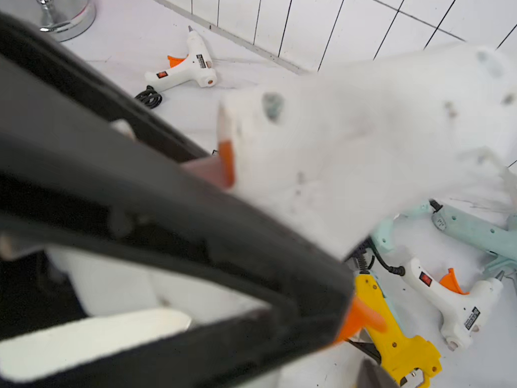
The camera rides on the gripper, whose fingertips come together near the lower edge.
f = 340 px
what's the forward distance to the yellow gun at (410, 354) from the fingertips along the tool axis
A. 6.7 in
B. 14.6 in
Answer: A
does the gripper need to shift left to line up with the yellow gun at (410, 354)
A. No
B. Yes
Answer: A
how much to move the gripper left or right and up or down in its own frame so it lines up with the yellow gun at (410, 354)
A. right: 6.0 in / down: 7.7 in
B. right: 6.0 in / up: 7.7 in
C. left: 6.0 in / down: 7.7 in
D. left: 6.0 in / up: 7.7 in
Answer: A
